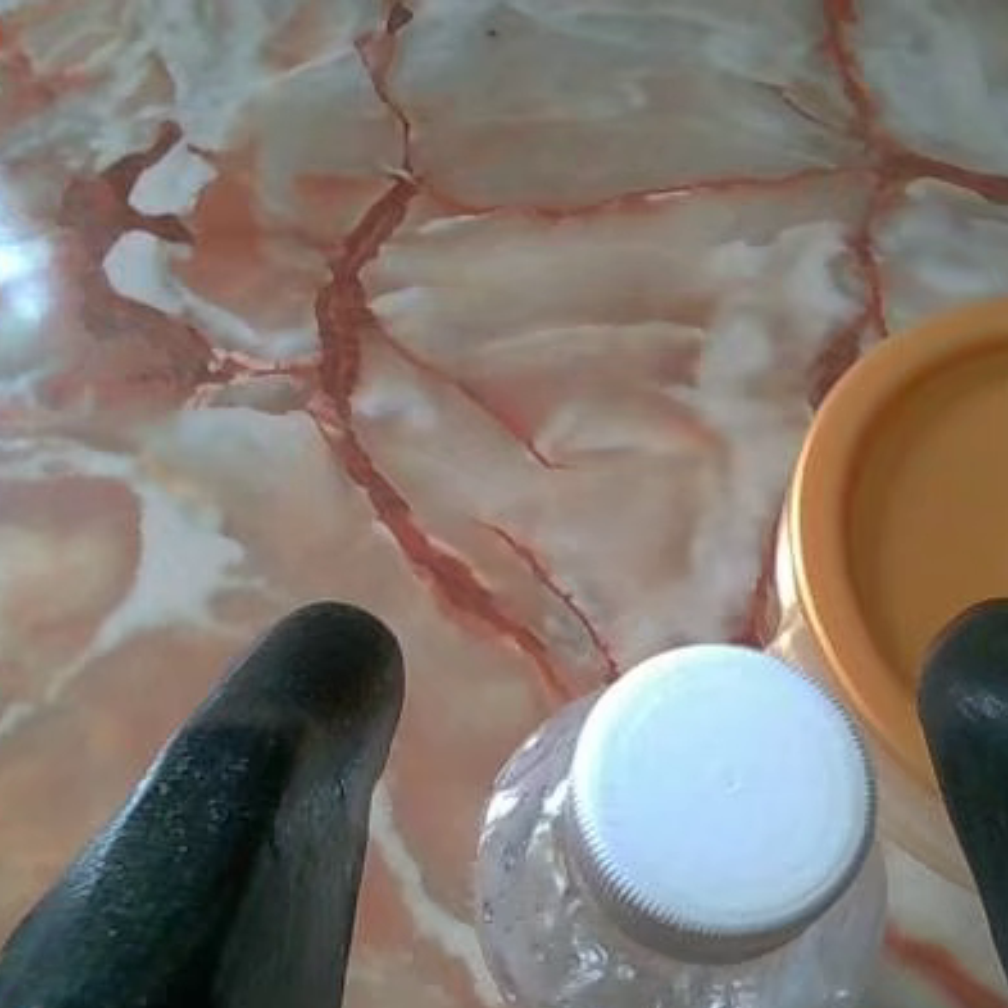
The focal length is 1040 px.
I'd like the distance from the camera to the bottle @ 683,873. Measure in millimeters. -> ~96 mm.
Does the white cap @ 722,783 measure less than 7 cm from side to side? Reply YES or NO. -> YES.
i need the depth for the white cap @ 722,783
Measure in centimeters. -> ~10 cm.
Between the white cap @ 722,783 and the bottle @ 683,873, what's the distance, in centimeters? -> ~1 cm.
